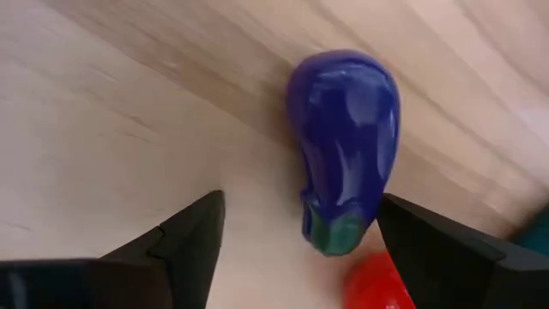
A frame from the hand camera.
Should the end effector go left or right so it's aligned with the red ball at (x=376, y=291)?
It's right for the red ball at (x=376, y=291).

